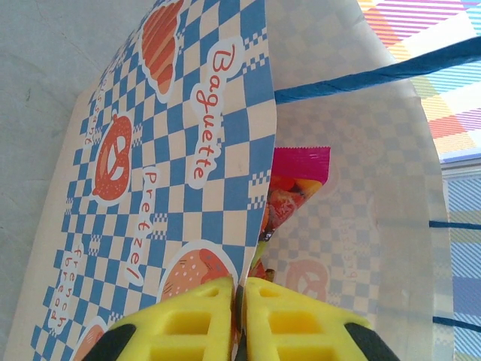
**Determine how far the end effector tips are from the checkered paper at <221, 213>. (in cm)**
2.8

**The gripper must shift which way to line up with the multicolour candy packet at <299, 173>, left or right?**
right

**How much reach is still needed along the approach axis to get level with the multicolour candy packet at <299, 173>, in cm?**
12.7

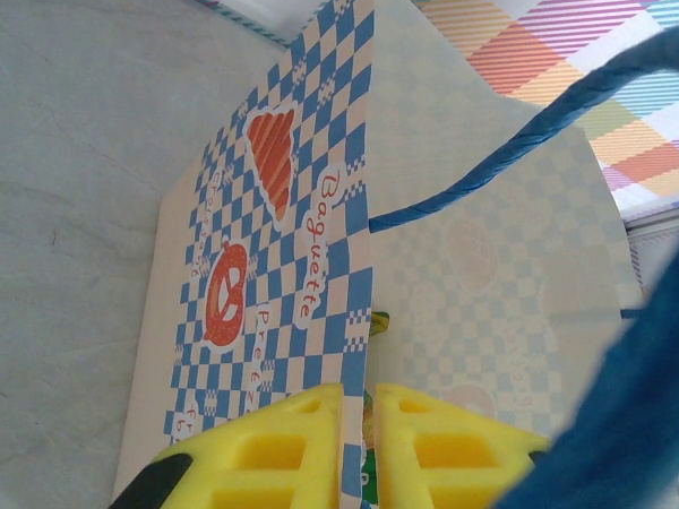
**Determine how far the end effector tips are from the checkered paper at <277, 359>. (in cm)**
6.9

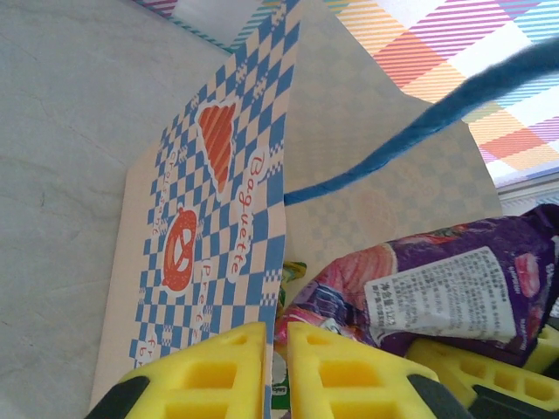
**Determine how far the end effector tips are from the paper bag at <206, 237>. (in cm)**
8.5

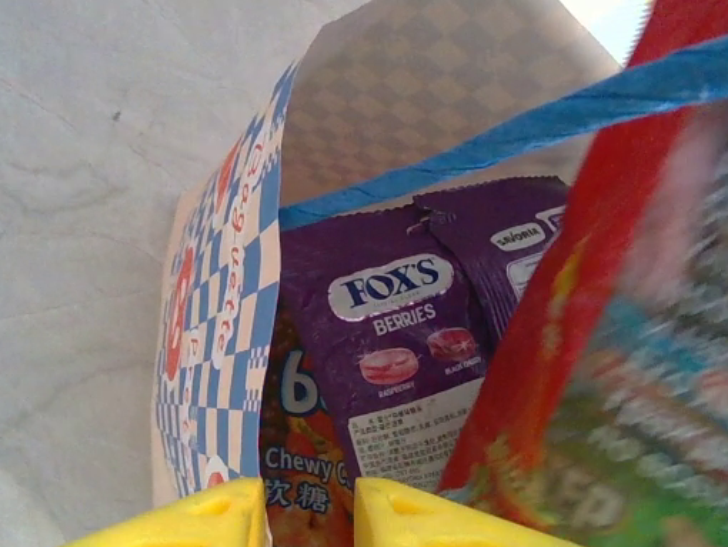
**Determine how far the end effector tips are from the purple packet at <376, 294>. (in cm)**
9.6

